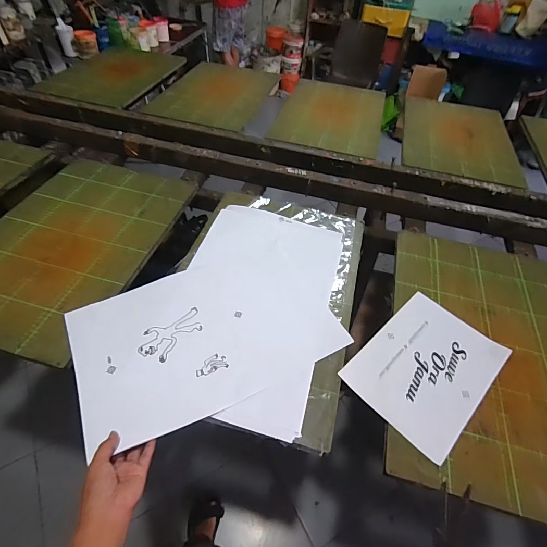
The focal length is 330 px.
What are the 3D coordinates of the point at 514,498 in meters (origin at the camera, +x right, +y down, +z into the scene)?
(0.365, 0.341, 0.504)

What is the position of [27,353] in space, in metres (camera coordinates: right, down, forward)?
(-0.456, 0.149, 0.618)

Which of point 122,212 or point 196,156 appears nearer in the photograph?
point 122,212

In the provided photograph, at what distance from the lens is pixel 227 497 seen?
1251mm

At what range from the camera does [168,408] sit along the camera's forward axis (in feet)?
1.798

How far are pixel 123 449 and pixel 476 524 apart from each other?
4.413 ft

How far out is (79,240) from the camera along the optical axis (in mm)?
789

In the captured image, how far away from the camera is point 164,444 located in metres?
1.272

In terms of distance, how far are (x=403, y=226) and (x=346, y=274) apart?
0.313m

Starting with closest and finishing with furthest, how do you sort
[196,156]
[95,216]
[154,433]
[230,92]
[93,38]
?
[154,433] → [95,216] → [196,156] → [230,92] → [93,38]

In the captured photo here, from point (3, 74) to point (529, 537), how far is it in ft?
11.107

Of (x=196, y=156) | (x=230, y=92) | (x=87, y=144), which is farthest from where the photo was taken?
(x=230, y=92)

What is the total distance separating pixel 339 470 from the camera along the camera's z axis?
4.163ft

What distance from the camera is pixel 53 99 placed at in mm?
1159

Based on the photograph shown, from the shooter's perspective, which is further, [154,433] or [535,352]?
[535,352]

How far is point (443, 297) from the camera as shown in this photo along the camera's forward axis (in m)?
0.748

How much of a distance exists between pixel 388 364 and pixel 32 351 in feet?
2.196

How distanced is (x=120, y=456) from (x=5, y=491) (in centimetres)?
117.1

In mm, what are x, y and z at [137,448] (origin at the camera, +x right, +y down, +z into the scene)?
(-206, 265, 504)

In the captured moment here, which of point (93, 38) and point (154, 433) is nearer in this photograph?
point (154, 433)

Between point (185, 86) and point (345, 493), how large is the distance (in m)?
1.716

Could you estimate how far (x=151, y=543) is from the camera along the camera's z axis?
108.7 cm

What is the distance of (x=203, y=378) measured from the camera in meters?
0.596
